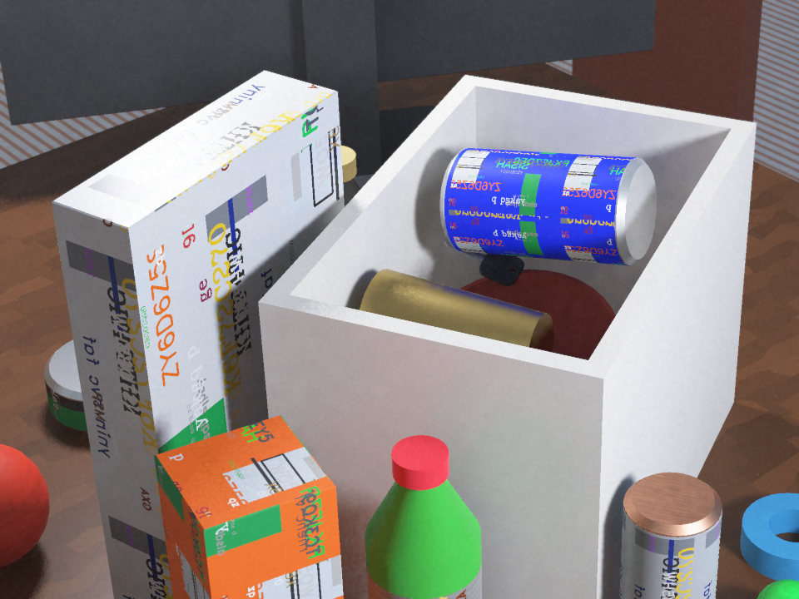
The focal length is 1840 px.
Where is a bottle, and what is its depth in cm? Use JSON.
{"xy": [423, 531], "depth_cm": 96.2}
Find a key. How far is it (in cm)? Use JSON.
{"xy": [495, 265], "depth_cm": 117.9}
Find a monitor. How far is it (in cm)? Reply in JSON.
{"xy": [294, 42], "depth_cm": 151.3}
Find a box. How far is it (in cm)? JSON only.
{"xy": [187, 289], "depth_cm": 101.8}
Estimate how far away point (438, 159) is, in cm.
119.3
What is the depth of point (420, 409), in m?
1.008
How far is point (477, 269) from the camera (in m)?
1.308
